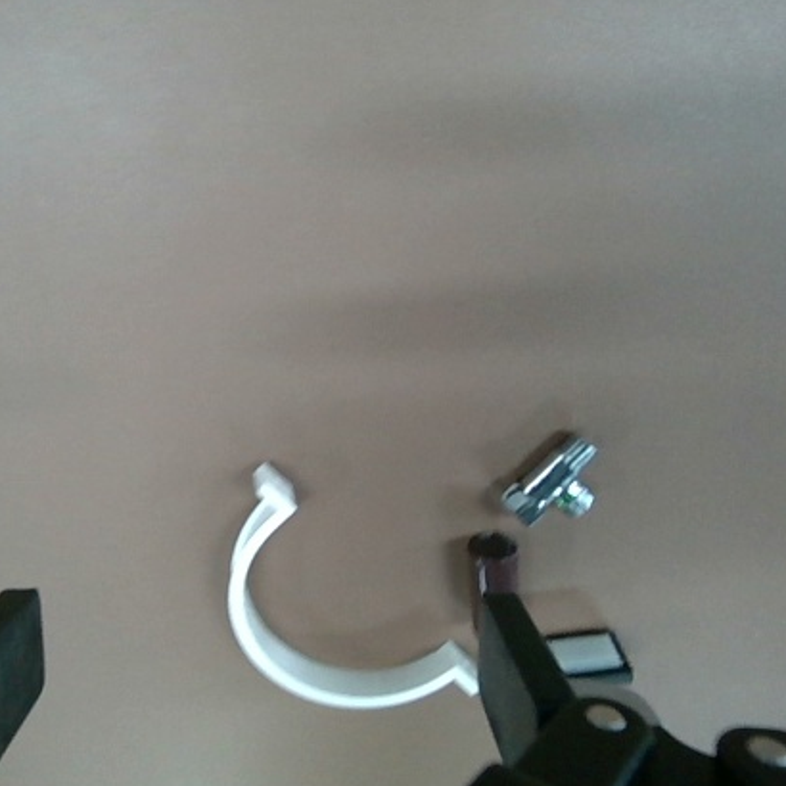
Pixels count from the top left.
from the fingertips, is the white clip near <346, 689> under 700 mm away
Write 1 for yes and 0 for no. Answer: 1
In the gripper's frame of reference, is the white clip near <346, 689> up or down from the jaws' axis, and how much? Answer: down: 177 mm
